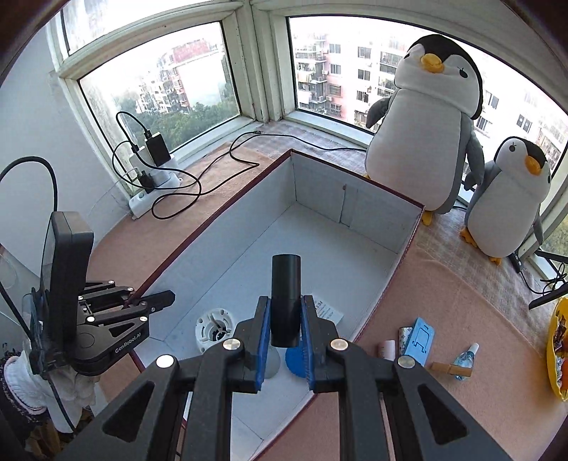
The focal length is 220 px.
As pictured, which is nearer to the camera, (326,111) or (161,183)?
(161,183)

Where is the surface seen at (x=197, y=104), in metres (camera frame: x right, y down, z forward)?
(-0.220, -0.356, 0.436)

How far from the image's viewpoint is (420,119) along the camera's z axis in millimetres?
223

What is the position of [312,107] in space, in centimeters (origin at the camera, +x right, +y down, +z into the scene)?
(7.3, -37.3, 50.2)

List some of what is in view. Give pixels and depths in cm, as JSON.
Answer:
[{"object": "black cylinder", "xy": [286, 298], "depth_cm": 11.5}]

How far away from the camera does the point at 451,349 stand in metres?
0.20

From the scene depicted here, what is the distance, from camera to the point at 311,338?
8.2 cm

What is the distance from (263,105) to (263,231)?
16.09 inches

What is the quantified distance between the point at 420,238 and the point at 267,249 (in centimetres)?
24.2

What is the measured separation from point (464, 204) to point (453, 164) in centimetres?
15.0

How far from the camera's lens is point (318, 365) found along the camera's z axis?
0.227 feet

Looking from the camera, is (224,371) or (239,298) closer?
(224,371)

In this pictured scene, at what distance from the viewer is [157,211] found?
0.39m

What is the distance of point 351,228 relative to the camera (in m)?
0.32

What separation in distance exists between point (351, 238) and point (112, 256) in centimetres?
44.6

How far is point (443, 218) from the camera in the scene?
0.32 metres

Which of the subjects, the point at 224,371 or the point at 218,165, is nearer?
the point at 224,371

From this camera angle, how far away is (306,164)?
28.0 centimetres
